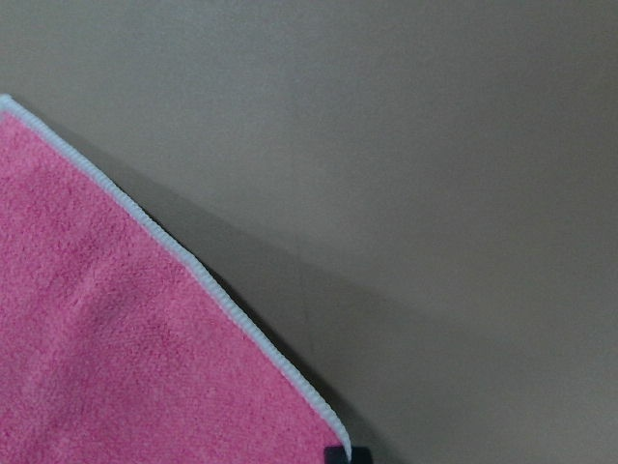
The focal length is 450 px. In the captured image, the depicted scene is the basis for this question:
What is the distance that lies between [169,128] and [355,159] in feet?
0.288

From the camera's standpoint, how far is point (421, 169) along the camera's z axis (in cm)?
18.9

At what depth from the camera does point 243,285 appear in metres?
0.202

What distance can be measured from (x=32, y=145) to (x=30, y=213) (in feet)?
0.109

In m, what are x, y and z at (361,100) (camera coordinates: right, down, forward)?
(0.023, -0.056, 0.193)

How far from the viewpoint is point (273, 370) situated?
0.189 metres

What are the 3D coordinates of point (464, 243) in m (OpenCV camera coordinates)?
(0.065, 0.005, 0.187)

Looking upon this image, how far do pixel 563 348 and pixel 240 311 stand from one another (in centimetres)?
13.5

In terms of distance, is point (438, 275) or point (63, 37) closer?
point (438, 275)

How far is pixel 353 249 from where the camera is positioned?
194 mm

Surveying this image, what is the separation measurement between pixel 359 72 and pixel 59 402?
8.02 inches

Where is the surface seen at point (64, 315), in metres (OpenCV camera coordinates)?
(-0.115, 0.040, 0.208)

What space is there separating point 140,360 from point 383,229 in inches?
4.85

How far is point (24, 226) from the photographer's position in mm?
216

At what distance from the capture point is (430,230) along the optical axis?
0.619 feet

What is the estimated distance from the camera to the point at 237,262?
202 millimetres

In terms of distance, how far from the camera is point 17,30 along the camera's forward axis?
0.219m

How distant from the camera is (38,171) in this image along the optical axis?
8.50 inches

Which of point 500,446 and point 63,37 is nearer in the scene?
point 500,446

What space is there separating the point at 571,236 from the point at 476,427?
0.088 metres
